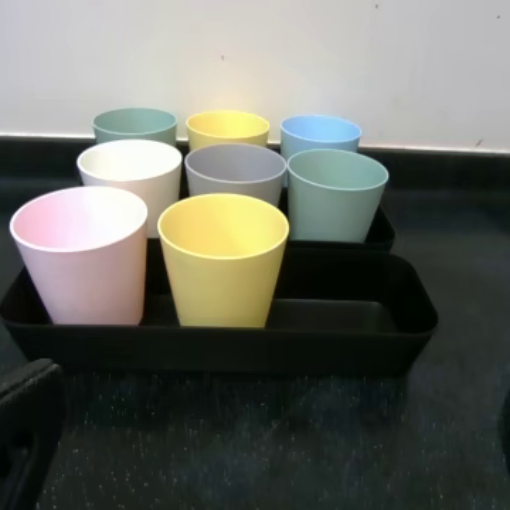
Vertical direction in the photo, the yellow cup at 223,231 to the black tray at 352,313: down.
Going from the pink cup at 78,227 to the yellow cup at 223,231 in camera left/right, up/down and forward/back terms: 94 mm right, 3 mm down and 3 mm back.
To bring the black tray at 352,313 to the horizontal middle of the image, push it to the left.
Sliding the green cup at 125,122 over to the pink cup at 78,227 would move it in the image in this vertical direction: down.
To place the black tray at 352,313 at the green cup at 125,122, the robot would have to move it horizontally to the left in the image.
